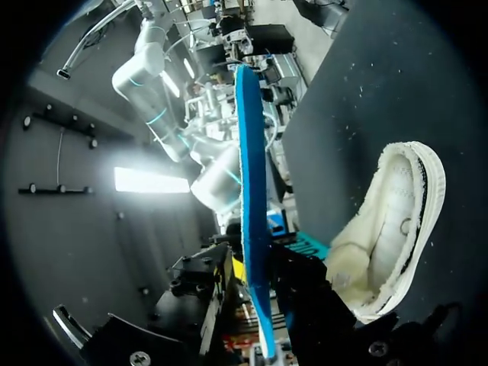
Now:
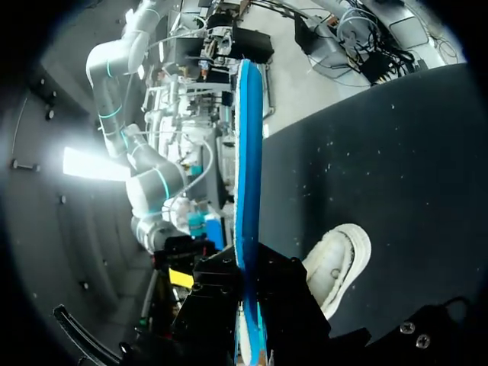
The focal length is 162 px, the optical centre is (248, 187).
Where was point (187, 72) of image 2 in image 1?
[221, 79]
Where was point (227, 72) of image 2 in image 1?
[258, 70]
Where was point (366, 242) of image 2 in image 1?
[435, 158]
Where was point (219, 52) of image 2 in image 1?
[243, 52]
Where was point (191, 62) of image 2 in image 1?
[220, 68]
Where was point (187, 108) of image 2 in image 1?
[232, 113]
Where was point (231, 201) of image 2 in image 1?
[290, 194]
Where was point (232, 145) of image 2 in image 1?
[280, 137]
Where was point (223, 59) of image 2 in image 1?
[250, 59]
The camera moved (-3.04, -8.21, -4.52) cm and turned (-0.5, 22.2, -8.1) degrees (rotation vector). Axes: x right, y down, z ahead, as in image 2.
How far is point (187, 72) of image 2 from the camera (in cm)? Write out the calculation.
Match in image 1: (221, 79)
Lens distortion: too large to triangulate
Depth ≈ 184.4 cm
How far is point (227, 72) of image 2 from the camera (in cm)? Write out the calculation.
Match in image 1: (258, 70)
Lens distortion: too large to triangulate
Depth ≈ 200.6 cm
